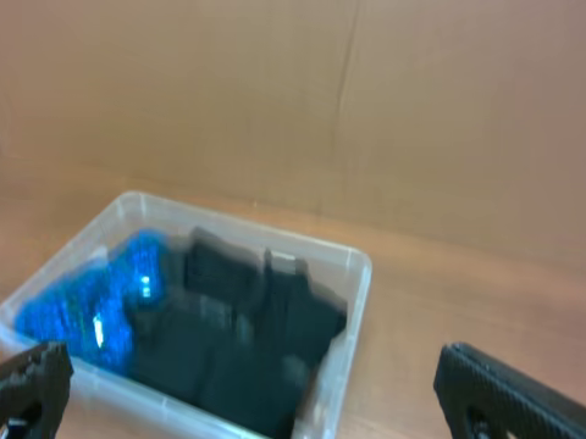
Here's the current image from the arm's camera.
Query: how far away is the spot at pixel column 37, row 153 from the camera in this shot
A: 1481 millimetres
B: 902 millimetres
C: 549 millimetres
D: 2434 millimetres
Result: B: 902 millimetres
Query: How far off is the spot at pixel column 18, row 416 from the spot at pixel column 416, row 42?
A: 597 millimetres
B: 344 millimetres
C: 1037 millimetres
Result: A: 597 millimetres
Query: How far is the spot at pixel column 192, row 196 from where the picture was taken?
A: 814 millimetres
B: 1153 millimetres
Result: A: 814 millimetres
Query: How far away from the viewer does the spot at pixel column 213, row 87 sit?
A: 235 millimetres
B: 1143 millimetres
C: 398 millimetres
D: 674 millimetres
Result: D: 674 millimetres
Query: I'm wondering how far the spot at pixel column 37, row 153 is from the spot at pixel column 471, row 116.
A: 930 millimetres
B: 1711 millimetres
Result: A: 930 millimetres
Query: How far away does the spot at pixel column 28, row 321 sit from the point where this was shot?
A: 846 millimetres
B: 419 millimetres
C: 1706 millimetres
Result: B: 419 millimetres
